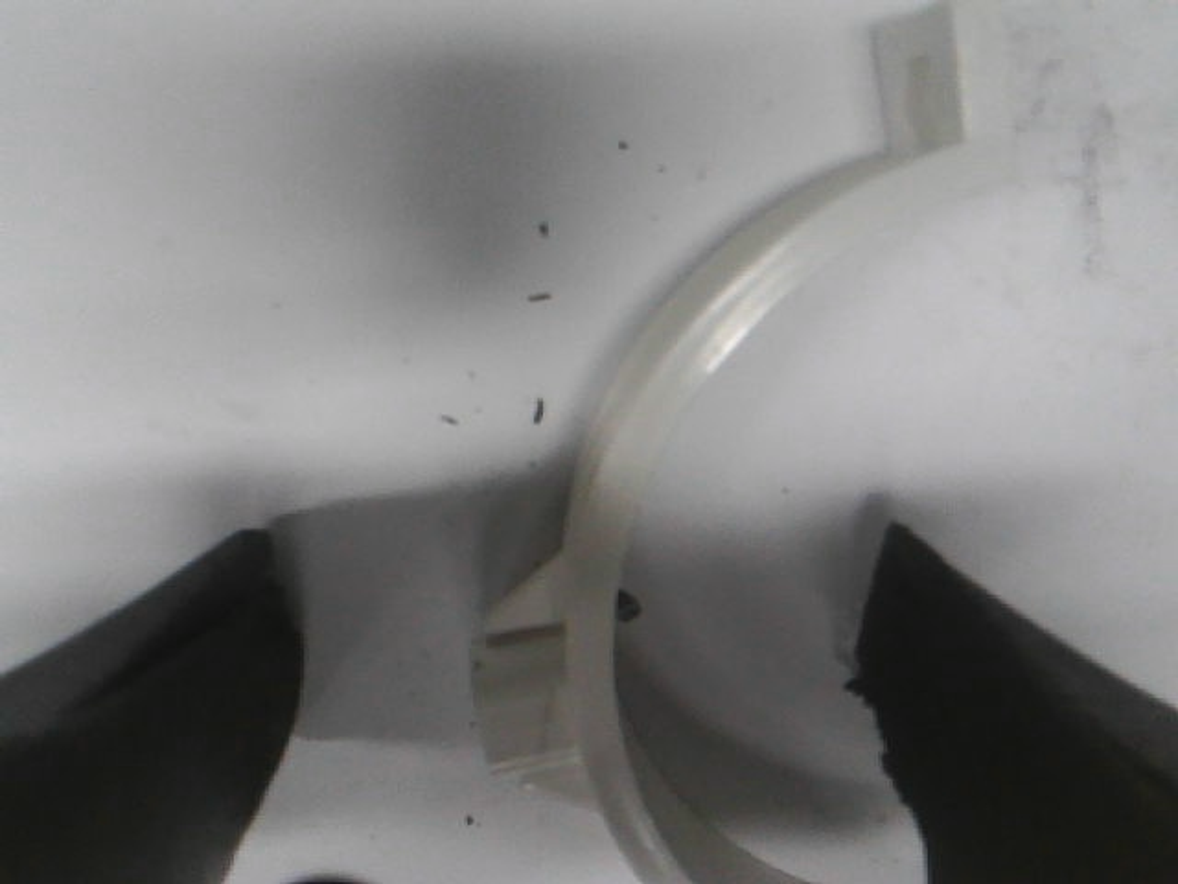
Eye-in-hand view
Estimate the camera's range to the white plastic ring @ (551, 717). Depth: 4.4 inches.
